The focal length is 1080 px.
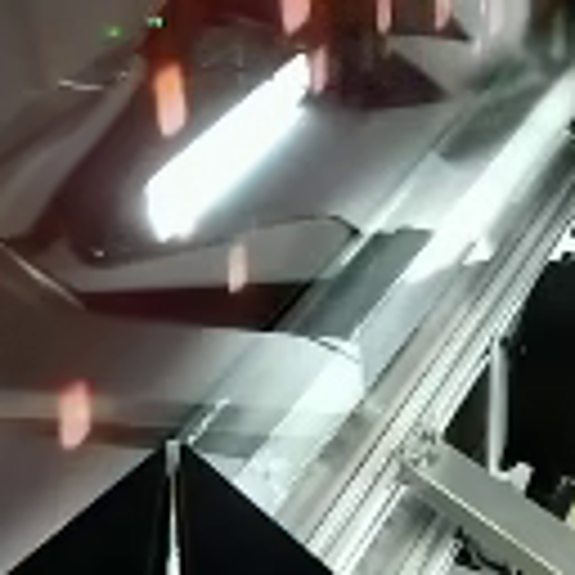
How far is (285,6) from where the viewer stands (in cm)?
38.8

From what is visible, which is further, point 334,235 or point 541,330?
point 541,330

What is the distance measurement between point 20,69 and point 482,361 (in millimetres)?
427

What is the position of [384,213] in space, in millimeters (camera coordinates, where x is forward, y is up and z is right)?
(521, 35, 45)

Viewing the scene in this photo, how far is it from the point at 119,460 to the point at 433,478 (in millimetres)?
234

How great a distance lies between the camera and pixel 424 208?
1.856 ft

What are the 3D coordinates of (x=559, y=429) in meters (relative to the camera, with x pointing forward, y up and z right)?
(0.699, -0.089, 0.170)

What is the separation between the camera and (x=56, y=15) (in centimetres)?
28.4

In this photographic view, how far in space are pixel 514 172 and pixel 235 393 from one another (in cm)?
30.7

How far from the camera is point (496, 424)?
700 mm

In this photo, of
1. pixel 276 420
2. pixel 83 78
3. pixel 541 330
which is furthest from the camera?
pixel 541 330

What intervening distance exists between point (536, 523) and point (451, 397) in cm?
10.0

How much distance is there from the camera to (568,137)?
76.4 centimetres

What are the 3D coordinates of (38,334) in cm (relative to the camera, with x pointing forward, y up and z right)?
(31.1, -1.4, -7.3)

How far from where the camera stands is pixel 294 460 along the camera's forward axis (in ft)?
1.64

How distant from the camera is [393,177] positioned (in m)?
0.52

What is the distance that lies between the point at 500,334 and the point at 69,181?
1.338 ft

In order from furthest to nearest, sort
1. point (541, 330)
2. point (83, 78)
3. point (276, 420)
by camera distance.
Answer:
point (541, 330) → point (276, 420) → point (83, 78)

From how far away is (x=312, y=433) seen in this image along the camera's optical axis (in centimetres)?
50.8

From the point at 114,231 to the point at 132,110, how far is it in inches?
1.48

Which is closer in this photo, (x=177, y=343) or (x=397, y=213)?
(x=177, y=343)

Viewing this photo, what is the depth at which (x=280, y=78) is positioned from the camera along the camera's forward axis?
40.0cm
